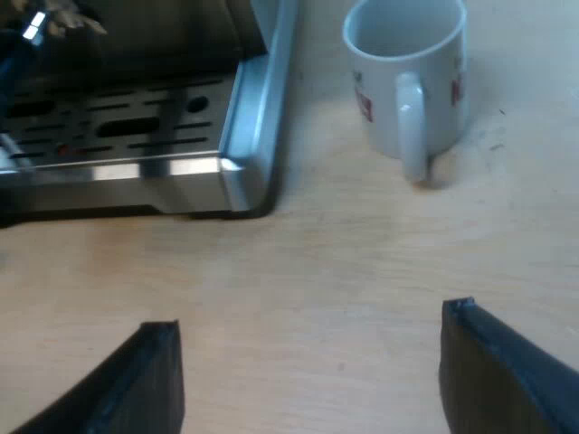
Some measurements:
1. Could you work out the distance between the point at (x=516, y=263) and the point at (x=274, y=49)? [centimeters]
26.0 cm.
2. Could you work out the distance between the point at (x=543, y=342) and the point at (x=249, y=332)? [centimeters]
18.3 cm.
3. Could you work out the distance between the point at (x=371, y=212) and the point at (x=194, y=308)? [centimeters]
14.7 cm.
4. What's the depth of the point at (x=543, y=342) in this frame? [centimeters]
32.6 cm.
